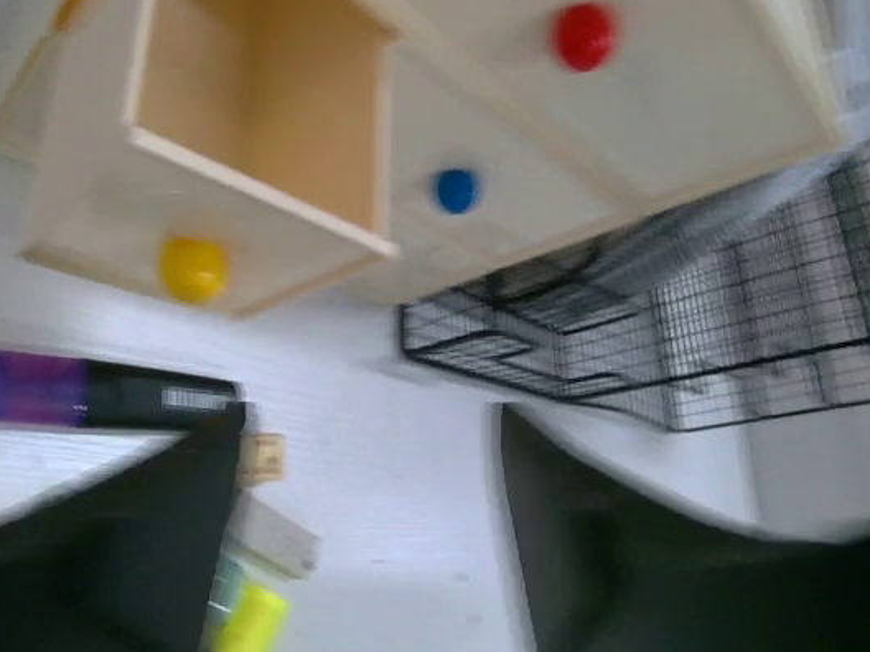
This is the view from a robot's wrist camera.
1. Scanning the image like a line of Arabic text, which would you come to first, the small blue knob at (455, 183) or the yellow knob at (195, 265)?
the small blue knob
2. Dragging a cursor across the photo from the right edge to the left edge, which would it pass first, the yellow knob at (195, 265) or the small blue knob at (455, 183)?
the small blue knob
